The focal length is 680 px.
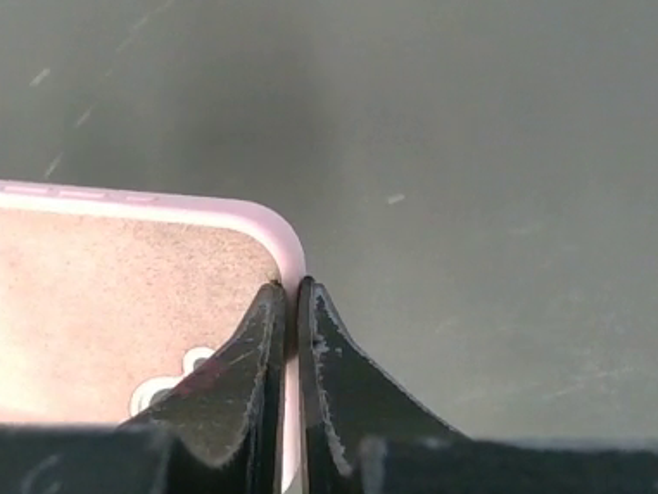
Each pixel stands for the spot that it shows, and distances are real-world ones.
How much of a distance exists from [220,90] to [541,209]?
0.484 feet

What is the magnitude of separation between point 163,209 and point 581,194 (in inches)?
7.60

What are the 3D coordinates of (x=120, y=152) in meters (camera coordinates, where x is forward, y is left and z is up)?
(0.303, 0.095, 0.043)

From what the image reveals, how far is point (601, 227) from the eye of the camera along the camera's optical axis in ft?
0.924

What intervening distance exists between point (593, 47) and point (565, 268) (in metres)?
0.092

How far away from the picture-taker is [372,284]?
0.294 meters

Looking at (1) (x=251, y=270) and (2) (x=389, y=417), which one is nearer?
(2) (x=389, y=417)

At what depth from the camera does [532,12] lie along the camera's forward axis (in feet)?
0.917

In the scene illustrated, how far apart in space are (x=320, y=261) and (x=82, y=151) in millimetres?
121

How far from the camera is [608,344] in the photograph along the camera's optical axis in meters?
0.284

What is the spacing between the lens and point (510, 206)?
28.5cm

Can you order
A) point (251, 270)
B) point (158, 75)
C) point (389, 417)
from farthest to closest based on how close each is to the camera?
1. point (158, 75)
2. point (251, 270)
3. point (389, 417)

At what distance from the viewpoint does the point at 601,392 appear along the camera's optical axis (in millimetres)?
286

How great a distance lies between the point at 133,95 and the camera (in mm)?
300

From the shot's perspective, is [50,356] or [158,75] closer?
[50,356]

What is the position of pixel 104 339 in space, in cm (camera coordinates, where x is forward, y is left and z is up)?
(17.7, 5.9, -2.4)

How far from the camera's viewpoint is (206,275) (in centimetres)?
16.4

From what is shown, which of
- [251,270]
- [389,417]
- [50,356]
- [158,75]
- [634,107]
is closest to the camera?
[389,417]

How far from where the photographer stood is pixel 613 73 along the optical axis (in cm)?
27.7

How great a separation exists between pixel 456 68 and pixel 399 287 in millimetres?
96

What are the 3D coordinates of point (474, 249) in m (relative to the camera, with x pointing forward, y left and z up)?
(0.288, -0.061, -0.001)

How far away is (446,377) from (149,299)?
0.527 ft
